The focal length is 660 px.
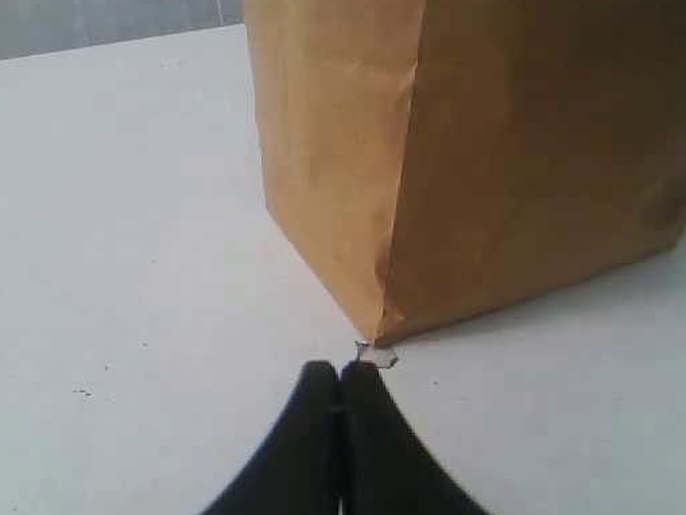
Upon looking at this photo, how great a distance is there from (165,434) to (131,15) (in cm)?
56.5

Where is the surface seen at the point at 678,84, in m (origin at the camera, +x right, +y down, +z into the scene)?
(0.141, -0.073, 0.282)

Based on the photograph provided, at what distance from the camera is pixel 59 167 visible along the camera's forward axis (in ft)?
1.560

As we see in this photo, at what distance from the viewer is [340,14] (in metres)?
0.249

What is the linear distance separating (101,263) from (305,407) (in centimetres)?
31.6

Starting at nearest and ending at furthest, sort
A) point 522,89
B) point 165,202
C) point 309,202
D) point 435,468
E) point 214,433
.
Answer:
1. point 435,468
2. point 522,89
3. point 214,433
4. point 309,202
5. point 165,202

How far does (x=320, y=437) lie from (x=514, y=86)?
0.195m

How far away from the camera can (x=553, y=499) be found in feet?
0.838

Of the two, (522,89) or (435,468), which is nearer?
(435,468)

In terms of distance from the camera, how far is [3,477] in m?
0.272

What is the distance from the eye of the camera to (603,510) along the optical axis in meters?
0.251

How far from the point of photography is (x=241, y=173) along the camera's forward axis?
458 millimetres

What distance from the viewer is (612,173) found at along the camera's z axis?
0.992 ft

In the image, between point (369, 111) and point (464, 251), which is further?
point (464, 251)

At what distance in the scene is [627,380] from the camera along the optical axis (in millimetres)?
300

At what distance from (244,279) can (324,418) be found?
276 mm

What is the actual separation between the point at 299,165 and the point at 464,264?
92 mm

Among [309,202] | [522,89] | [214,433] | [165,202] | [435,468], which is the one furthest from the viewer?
[165,202]

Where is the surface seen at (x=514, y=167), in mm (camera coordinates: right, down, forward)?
(71, -37, 276)

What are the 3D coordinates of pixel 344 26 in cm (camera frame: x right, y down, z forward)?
(0.1, -8.8, 25.0)

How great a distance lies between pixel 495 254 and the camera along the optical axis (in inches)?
11.99
